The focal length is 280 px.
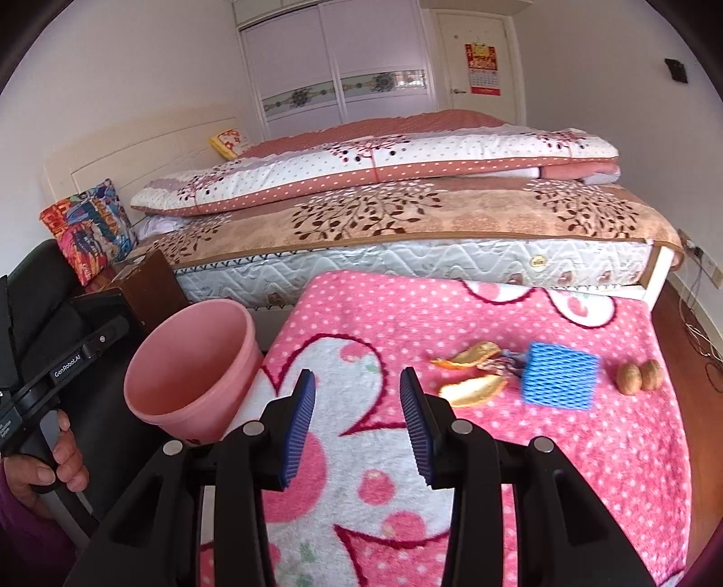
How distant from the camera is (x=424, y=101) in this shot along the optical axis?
80.74 inches

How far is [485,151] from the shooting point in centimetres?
62.9

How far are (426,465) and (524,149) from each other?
2.789 feet

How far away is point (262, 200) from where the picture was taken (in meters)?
0.785

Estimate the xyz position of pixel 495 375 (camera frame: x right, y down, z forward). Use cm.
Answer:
(13.2, 6.7, 24.1)

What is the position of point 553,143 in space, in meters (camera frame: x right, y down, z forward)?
(0.571, -0.480, 0.563)

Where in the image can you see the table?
(587,473)

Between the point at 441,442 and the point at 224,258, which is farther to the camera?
the point at 224,258

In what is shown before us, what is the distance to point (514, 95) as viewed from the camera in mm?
2185

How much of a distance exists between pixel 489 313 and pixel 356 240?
1.142ft

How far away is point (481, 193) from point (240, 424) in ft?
2.226

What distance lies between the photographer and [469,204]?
0.574 metres

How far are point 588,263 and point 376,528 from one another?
2.432ft

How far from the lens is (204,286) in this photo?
0.724 m

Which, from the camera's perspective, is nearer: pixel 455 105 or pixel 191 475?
pixel 191 475

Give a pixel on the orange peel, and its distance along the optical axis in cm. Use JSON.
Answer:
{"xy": [472, 390], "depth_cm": 24.1}

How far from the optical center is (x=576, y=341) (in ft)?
0.847

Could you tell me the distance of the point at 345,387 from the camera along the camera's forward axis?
0.279 metres

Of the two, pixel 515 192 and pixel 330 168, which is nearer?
pixel 515 192
